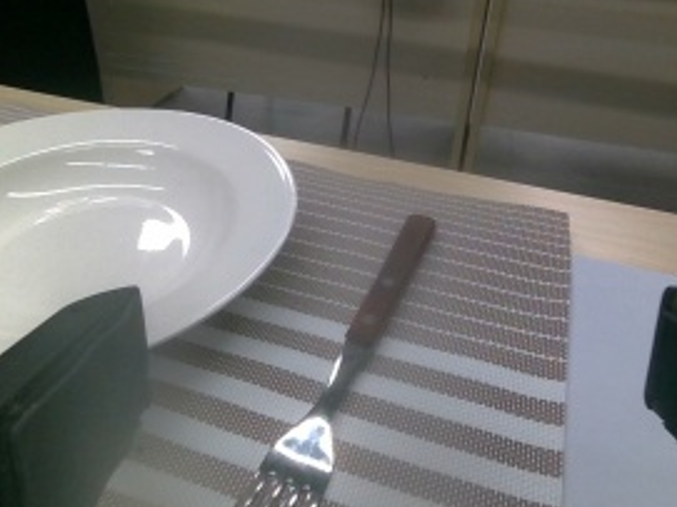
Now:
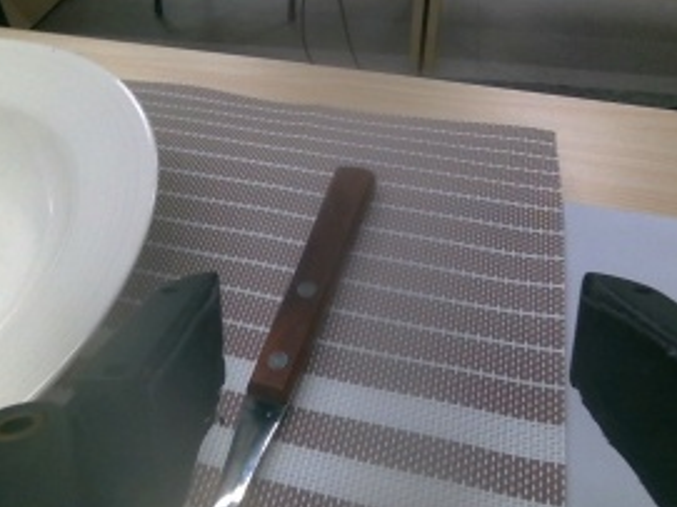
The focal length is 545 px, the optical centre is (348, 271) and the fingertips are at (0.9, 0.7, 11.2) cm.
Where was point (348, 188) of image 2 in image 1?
[416, 229]
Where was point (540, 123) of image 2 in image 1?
[557, 208]
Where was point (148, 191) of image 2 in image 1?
[288, 213]
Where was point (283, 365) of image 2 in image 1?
[372, 323]
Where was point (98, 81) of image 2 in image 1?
[255, 143]
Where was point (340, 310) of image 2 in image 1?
[408, 302]
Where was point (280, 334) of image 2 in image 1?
[370, 306]
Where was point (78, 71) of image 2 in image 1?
[241, 135]
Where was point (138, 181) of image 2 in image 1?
[281, 206]
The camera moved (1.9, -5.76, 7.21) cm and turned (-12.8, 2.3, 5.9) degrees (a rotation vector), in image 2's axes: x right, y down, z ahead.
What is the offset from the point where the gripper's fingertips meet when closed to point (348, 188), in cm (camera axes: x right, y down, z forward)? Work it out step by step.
Match in image 1: (416, 229)
Lens distortion: small
With the camera's turn undone = (416, 229) rotated by (12.8, -2.3, -5.9) degrees = (385, 97)
Shift in y = 97 - 188 = -91 px
Pixels from centre = 97 - 271 = -174 px
Depth = (focal length * move down - pixels from centre * move ahead) / shift = (545 * (-5.76) - (-174) * 7.21) / (-91) = (-3139.2 - (-1254.54)) / (-91) = -1884.66 / (-91) = 20.7 cm
Right of the camera = (x - centre x) * depth / focal length = (348 - 348) * 20.7 / 545 = 0.0 cm
Down from the camera = (y - centre y) * depth / focal length = (188 - 271) * 20.7 / 545 = -3.2 cm
From the fingertips = (right, down, depth) - fingertips = (0.0, -3.2, 20.7) - (0.9, 0.7, 11.2) = (-0.9, -3.9, 9.5) cm
Between the fingers? no
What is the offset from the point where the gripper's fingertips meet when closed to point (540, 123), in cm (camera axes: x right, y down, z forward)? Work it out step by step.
Match in image 1: (557, 208)
Lens distortion: small
With the camera's turn undone = (557, 208) rotated by (12.8, -2.3, -5.9) degrees = (529, 60)
Shift in y = 60 - 123 = -63 px
Pixels from centre = 60 - 271 = -211 px
Depth = (focal length * move down - pixels from centre * move ahead) / shift = (545 * (-5.76) - (-211) * 7.21) / (-63) = (-3139.2 - (-1521.31)) / (-63) = -1617.89 / (-63) = 25.7 cm
Right of the camera = (x - centre x) * depth / focal length = (540 - 348) * 25.7 / 545 = 9.1 cm
Down from the camera = (y - centre y) * depth / focal length = (123 - 271) * 25.7 / 545 = -7.0 cm
From the fingertips = (right, down, depth) - fingertips = (9.1, -7.0, 25.7) - (0.9, 0.7, 11.2) = (8.2, -7.7, 14.5) cm
Between the fingers? no
